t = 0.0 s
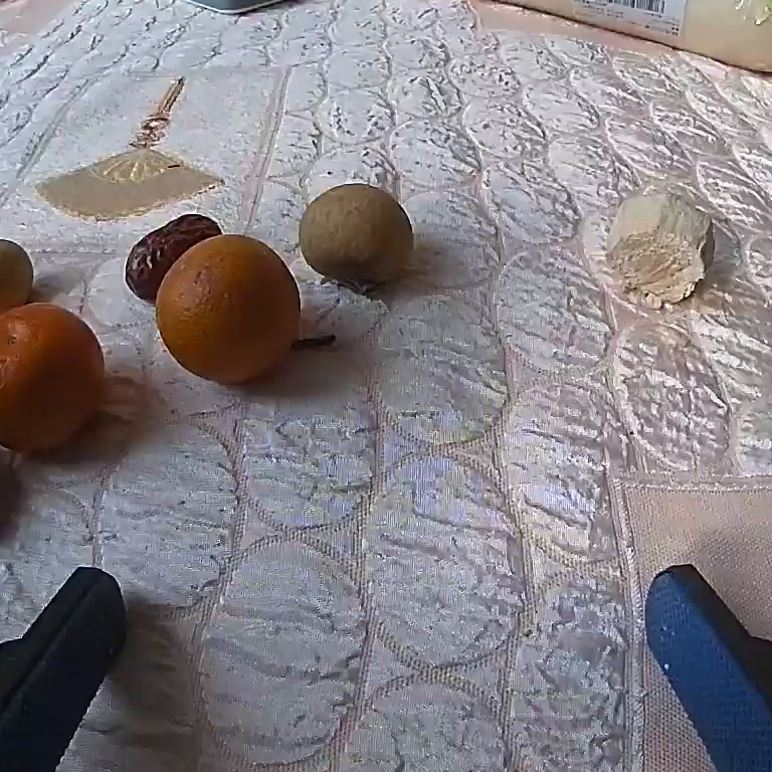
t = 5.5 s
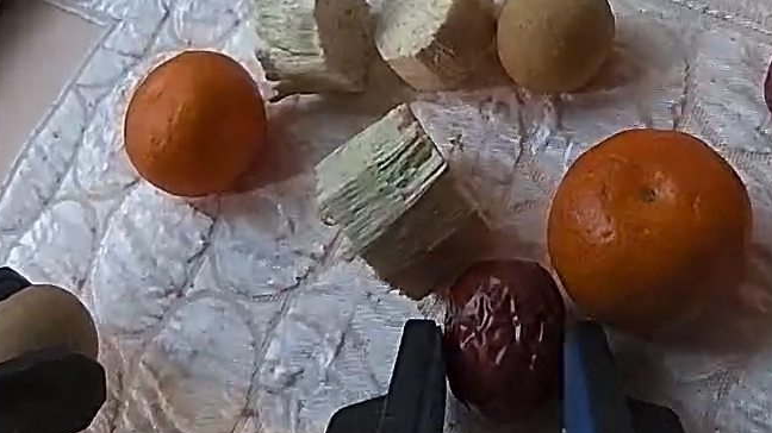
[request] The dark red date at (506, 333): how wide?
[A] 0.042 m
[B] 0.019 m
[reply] [B] 0.019 m
